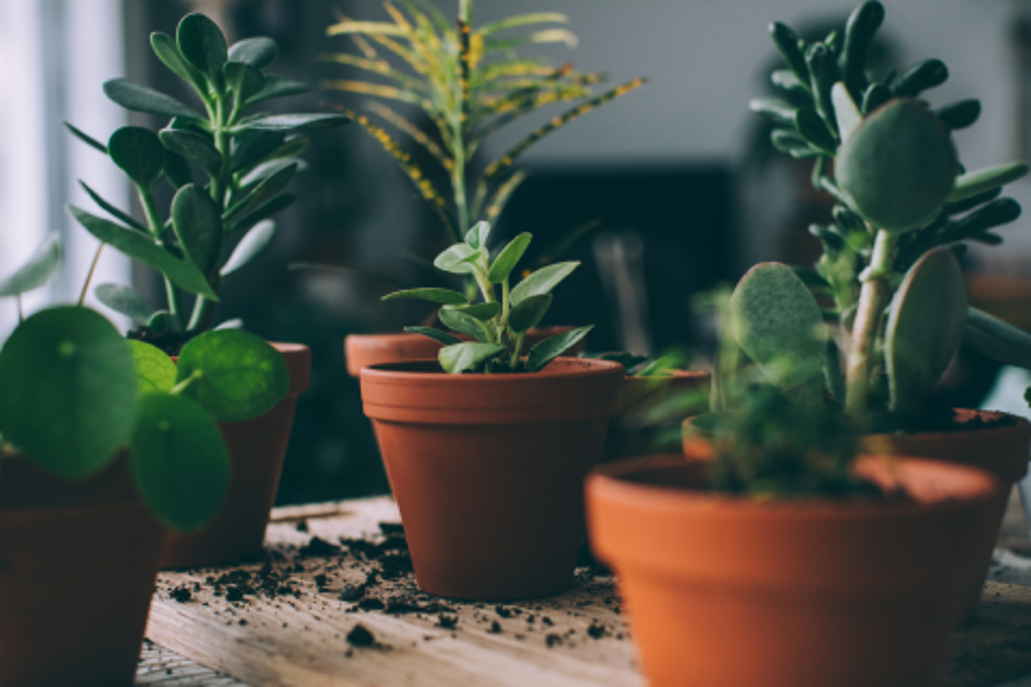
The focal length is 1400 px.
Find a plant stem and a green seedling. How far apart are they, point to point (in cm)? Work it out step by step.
Plant stem: at (868, 323), depth ≈ 55.3 cm
Green seedling: at (492, 312), depth ≈ 58.1 cm
Gap across the image ≈ 14.9 cm
Depth gap = 58.1 - 55.3 = 2.8 cm
Distance = sqrt(gap across the image^2 + depth gap^2) = sqrt(14.9^2 + 2.8^2) = 15.2 cm
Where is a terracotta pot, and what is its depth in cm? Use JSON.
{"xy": [490, 469], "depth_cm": 58.4}
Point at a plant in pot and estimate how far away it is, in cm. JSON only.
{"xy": [207, 237], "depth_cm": 62.5}
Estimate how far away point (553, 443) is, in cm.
58.3
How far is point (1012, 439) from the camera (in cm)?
53.7
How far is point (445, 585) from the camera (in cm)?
60.1
